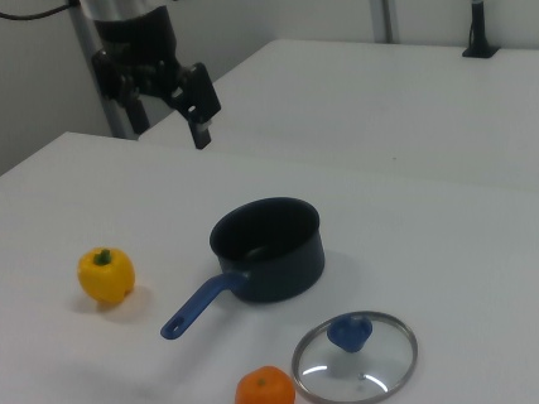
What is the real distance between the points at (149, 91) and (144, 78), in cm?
1.6
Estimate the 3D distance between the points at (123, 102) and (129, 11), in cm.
15.4
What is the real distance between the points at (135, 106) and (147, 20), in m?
0.145
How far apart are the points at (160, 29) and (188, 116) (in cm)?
9.9
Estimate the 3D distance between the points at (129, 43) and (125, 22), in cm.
2.7
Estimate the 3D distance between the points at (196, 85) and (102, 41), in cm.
10.4
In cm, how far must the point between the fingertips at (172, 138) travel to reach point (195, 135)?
5.4
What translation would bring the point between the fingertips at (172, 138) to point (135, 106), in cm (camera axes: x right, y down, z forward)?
-4.2, -3.6, -0.4
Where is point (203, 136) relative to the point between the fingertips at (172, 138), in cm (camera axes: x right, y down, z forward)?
4.5, 0.2, -3.9
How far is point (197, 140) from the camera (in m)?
0.862
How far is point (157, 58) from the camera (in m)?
0.798
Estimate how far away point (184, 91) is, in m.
0.851
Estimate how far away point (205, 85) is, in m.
0.820
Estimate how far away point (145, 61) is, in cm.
79.3
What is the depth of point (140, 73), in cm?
83.3
